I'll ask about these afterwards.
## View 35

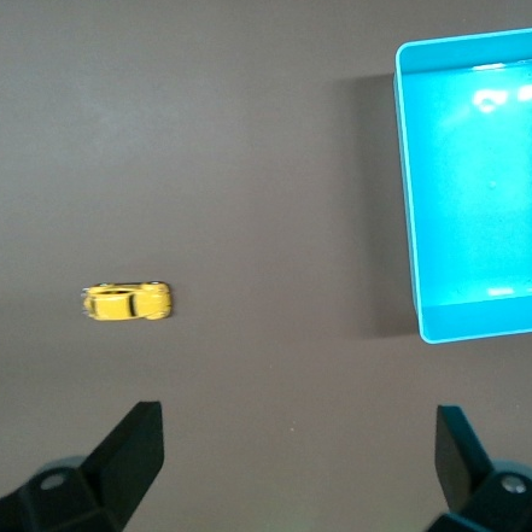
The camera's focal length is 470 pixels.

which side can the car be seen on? left
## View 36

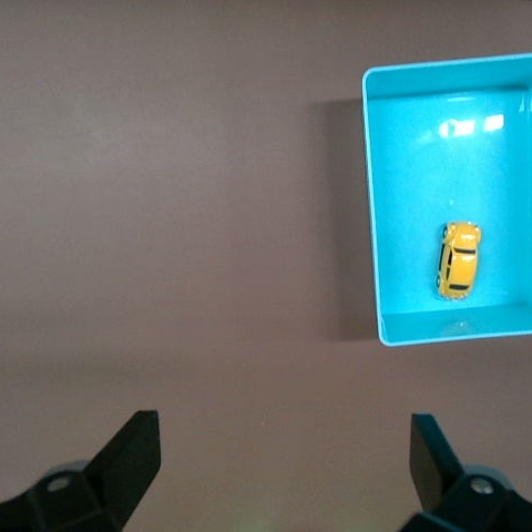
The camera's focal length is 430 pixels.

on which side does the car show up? right
